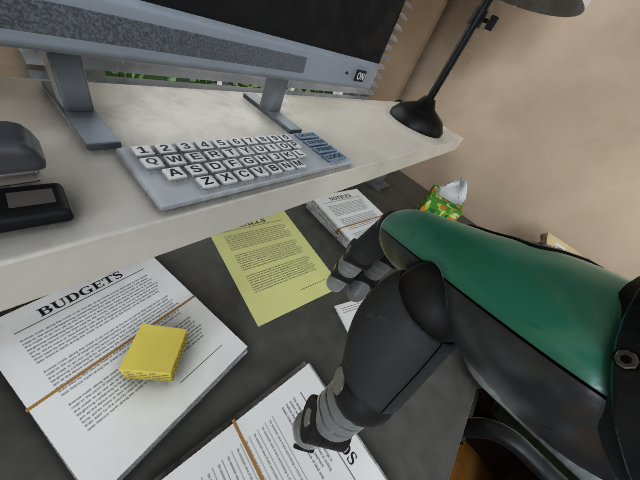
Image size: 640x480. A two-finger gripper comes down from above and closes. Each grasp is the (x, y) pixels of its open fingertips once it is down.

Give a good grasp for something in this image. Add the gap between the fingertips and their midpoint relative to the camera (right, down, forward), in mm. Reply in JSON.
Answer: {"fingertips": [[129, 340], [196, 342]], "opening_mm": 88, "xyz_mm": [-233, 152, 370]}

